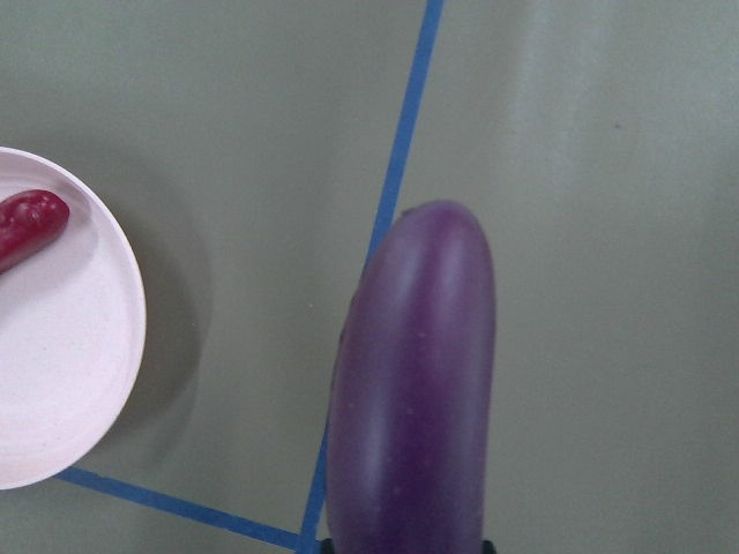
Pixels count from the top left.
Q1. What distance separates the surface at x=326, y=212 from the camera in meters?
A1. 0.326

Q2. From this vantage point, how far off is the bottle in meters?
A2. No bottle in view.

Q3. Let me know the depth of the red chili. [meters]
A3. 0.317

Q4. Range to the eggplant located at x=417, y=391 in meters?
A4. 0.146

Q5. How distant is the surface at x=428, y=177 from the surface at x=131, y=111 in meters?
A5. 0.192

